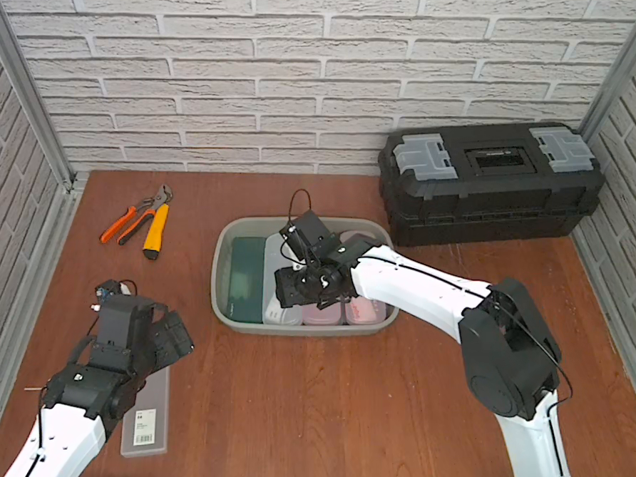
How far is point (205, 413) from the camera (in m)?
0.884
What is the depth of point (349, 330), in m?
0.949
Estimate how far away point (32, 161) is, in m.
1.129
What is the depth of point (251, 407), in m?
0.894
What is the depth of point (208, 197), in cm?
120.3
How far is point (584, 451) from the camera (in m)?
0.849
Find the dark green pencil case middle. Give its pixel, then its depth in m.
(247, 294), 1.002 m
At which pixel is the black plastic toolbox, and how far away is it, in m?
(487, 184), 0.999 m
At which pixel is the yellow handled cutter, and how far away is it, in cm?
(152, 247), 109.0 cm
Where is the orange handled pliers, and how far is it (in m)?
(125, 226), 1.126 m
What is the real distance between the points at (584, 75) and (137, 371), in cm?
101.9
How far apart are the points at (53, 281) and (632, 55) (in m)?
1.213
